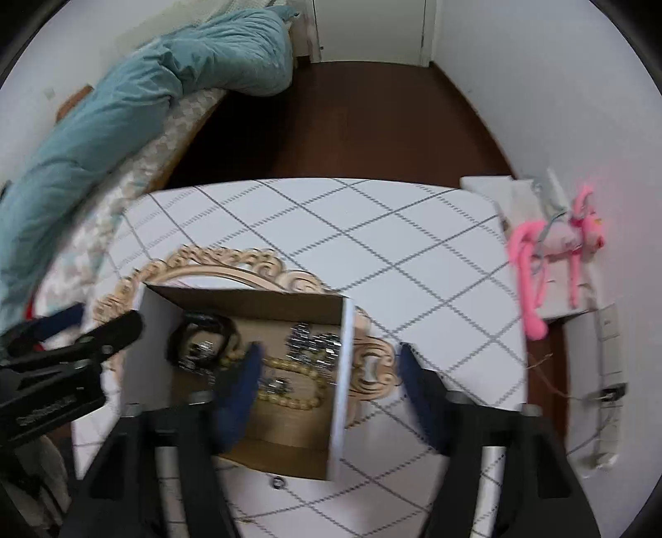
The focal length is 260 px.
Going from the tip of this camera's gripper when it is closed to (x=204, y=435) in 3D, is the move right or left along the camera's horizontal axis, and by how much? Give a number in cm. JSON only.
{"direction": "left", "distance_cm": 3.8}

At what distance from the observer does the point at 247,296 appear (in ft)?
0.597

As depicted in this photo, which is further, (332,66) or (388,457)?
(332,66)

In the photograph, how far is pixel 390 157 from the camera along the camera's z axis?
941mm

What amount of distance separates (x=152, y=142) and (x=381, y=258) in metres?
0.547

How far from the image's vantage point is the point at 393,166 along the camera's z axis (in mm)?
921

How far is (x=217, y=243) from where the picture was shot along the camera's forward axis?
0.903 feet

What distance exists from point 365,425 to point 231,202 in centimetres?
29.1

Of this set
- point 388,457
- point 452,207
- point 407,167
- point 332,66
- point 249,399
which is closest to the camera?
point 249,399

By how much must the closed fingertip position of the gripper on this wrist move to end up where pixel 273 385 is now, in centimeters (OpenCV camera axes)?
(-5.0, 5.3, 7.6)

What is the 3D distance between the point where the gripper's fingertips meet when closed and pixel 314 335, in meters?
0.094

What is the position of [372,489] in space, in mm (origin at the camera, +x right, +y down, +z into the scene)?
(38, 183, 166)

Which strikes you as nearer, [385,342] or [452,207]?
[385,342]

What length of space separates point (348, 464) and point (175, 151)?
650 mm

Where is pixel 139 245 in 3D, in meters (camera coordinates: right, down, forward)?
(-0.270, -0.051, 0.288)

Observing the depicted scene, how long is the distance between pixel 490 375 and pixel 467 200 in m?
0.211

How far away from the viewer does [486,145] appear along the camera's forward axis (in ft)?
3.112

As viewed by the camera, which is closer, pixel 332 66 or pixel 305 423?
pixel 305 423

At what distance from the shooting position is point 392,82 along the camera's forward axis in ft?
4.124

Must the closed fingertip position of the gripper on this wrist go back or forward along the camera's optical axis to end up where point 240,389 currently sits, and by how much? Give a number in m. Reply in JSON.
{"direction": "back", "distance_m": 0.045}

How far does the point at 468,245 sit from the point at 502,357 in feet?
0.416

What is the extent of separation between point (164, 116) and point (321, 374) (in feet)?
2.018

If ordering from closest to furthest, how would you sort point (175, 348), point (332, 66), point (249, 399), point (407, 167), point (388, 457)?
point (249, 399) → point (388, 457) → point (175, 348) → point (407, 167) → point (332, 66)

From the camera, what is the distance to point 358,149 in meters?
0.971

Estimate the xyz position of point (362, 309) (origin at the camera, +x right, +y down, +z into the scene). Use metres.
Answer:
(0.031, 0.026, 0.234)

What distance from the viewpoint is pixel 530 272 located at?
1.527 feet

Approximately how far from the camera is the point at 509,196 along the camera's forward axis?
55.5cm
